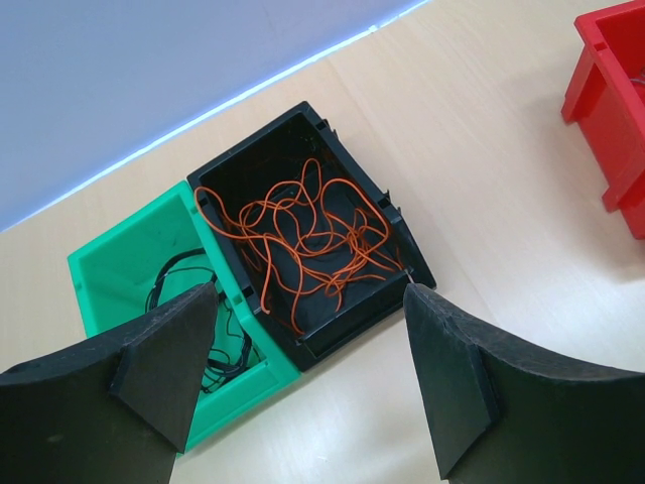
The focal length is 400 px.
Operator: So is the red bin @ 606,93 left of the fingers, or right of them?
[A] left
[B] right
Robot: B
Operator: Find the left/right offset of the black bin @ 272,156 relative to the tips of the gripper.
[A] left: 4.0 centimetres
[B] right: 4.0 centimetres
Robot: A
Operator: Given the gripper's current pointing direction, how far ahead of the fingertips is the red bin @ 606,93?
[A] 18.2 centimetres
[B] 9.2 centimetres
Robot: A
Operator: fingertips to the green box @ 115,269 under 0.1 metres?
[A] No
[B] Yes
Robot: A
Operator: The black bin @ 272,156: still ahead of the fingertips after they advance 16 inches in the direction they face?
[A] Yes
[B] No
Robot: B
